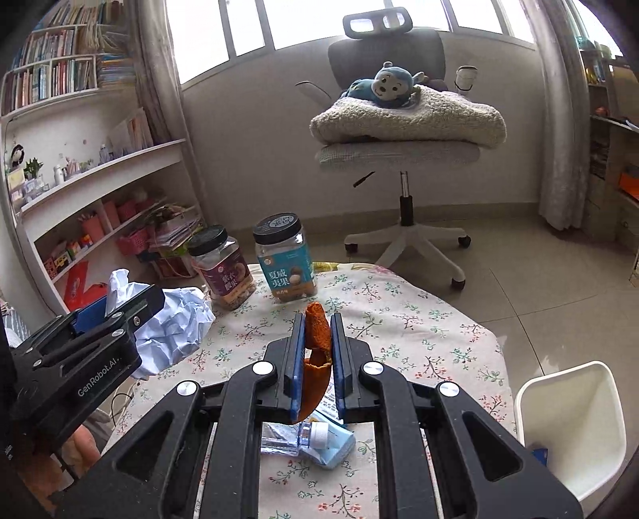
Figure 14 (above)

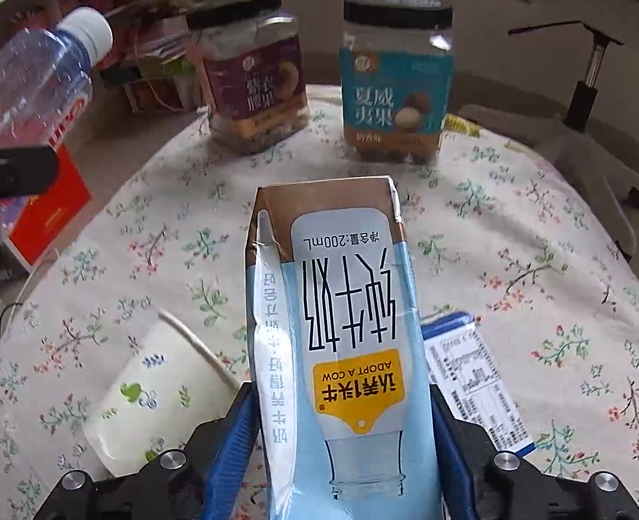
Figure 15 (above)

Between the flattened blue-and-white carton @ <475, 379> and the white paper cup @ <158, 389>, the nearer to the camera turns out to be the white paper cup.
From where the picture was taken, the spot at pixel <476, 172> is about 314 mm away.
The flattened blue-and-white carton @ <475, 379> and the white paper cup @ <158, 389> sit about 167 mm from each other.
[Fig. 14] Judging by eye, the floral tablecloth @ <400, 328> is 375 mm from the camera.
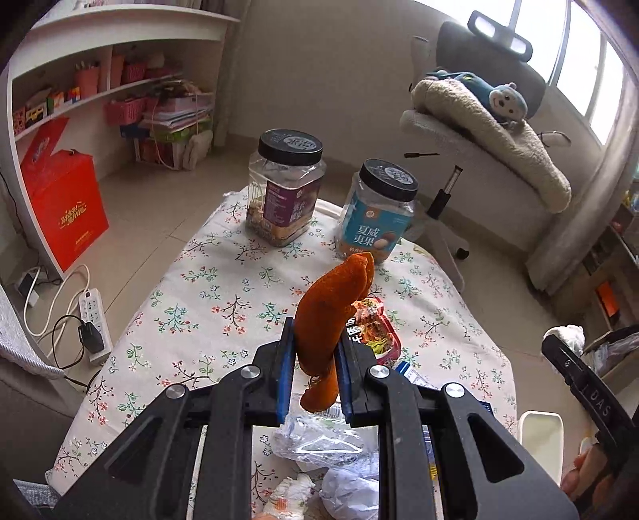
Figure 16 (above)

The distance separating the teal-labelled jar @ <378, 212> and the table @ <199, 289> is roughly 272 mm.
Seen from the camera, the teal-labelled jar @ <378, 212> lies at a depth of 340 mm.
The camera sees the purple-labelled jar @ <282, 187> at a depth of 320 mm.
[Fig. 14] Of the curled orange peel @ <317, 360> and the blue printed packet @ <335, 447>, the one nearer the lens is the curled orange peel.
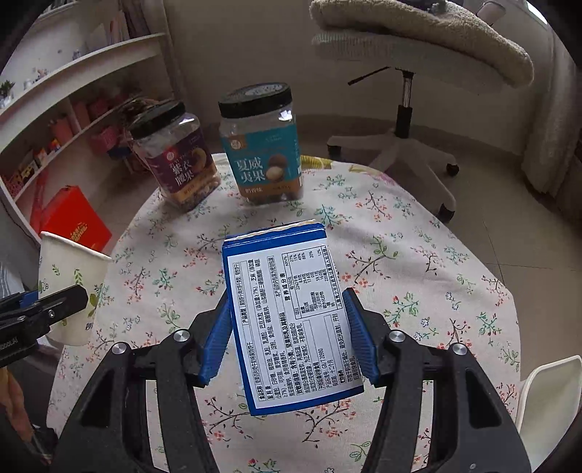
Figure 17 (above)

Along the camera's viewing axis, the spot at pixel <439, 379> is 59 mm out.
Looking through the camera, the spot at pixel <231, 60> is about 834 mm away.
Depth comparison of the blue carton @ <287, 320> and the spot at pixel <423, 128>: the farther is the spot at pixel <423, 128>.
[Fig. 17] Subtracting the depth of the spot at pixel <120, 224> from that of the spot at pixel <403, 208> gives -485 mm.
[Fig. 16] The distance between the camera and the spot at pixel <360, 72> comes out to 846 mm.
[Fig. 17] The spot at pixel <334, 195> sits 313 mm from the camera.
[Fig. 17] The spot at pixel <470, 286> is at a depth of 197 mm.
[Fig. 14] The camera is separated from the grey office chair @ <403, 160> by 559 mm.
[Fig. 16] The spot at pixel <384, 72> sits 822 mm from the camera.
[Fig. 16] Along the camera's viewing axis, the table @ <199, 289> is 308 mm out.
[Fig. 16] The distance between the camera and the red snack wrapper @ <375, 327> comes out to 275 mm.
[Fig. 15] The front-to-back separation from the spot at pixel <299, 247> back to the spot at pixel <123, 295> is 139 mm.
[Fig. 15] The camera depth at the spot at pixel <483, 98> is 1007 mm.
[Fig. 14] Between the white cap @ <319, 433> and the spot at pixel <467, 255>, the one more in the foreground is the white cap @ <319, 433>.
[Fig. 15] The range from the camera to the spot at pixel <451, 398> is 170 mm.
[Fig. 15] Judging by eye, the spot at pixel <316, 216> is 122 mm from the camera.
